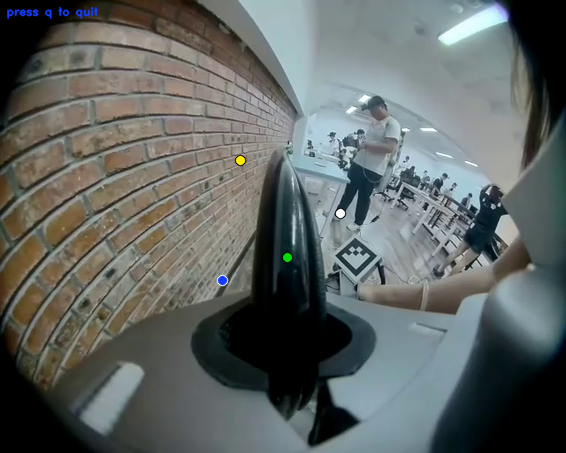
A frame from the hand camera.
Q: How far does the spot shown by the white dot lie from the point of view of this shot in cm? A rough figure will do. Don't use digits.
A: two hundred centimetres
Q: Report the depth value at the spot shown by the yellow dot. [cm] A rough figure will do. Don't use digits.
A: seventy-three centimetres
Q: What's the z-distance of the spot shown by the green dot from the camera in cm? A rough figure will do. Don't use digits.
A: eight centimetres
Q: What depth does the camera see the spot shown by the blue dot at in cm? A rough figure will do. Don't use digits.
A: eighty-seven centimetres
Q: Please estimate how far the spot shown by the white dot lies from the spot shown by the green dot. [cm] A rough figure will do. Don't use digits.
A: two hundred thirteen centimetres
